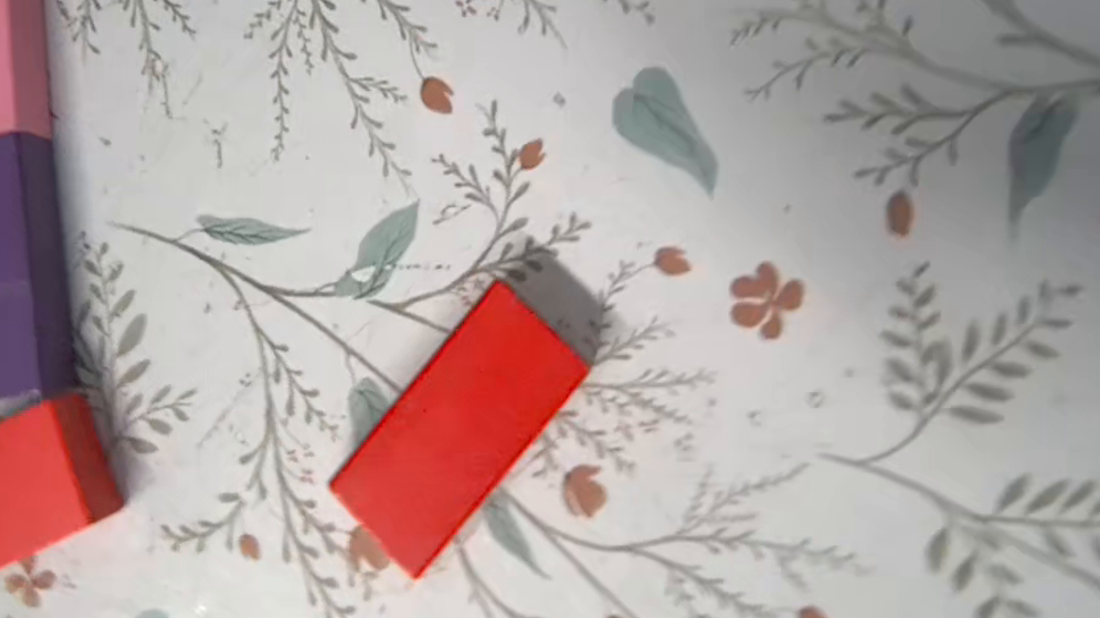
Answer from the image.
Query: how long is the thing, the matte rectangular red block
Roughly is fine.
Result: 6 centimetres
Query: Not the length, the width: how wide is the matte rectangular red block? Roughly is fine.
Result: 3 centimetres
